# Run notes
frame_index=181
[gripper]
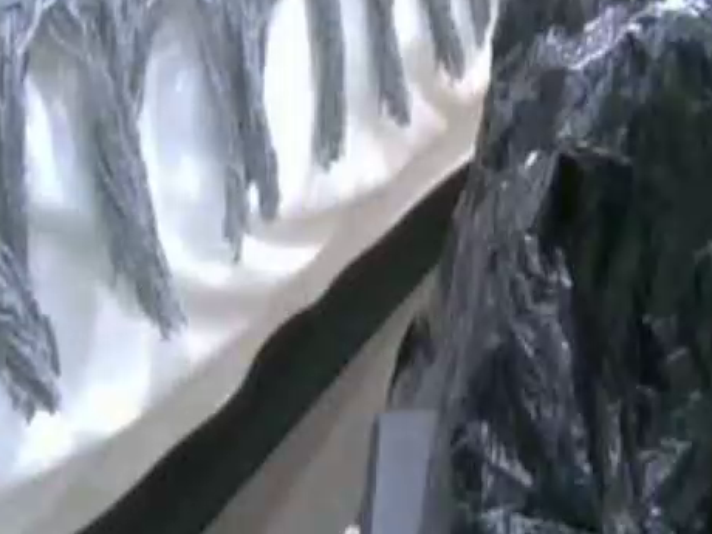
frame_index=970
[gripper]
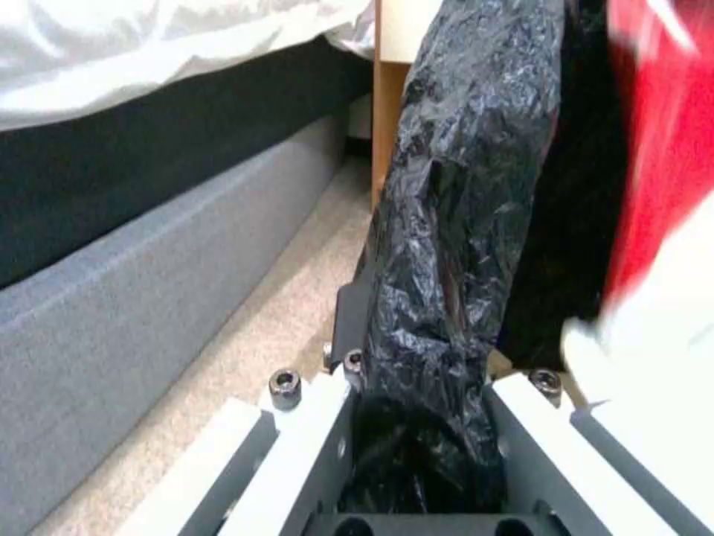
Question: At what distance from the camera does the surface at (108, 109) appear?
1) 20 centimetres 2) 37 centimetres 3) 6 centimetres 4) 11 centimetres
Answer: 2)

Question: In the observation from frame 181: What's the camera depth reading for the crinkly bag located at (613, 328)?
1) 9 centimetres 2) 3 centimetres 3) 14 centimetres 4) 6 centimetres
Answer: 1)

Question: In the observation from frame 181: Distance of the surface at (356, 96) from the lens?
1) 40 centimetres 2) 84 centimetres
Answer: 1)

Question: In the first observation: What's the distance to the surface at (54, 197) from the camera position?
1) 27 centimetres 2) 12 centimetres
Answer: 1)

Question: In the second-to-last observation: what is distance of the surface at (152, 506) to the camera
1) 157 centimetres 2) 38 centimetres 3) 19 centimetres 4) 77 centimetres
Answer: 2)

